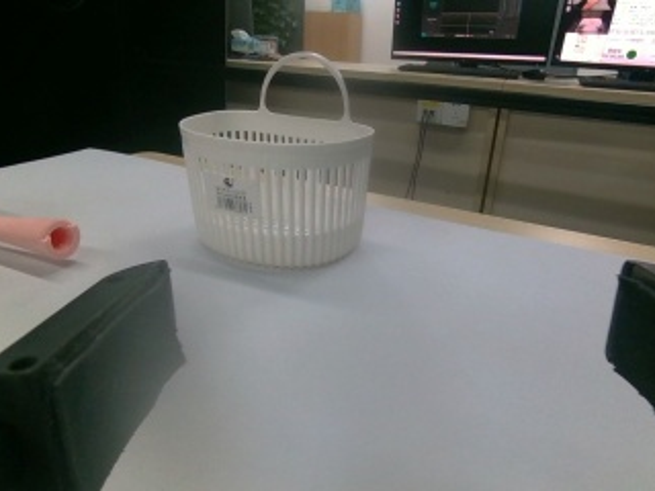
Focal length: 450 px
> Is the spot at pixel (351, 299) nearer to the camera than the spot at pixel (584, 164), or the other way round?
the spot at pixel (351, 299)
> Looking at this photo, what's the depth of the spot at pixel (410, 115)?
roughly 149.3cm
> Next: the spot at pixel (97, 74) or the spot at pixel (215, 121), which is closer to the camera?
the spot at pixel (215, 121)
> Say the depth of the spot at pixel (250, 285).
roughly 33.1cm
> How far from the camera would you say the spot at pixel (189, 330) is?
roughly 28.1cm
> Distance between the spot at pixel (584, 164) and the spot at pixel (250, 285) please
roughly 136.1cm
